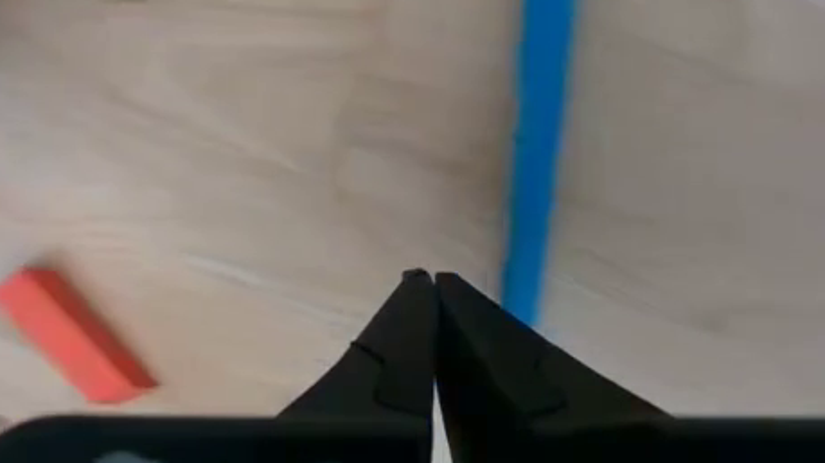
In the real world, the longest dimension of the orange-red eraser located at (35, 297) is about 4.6 cm.
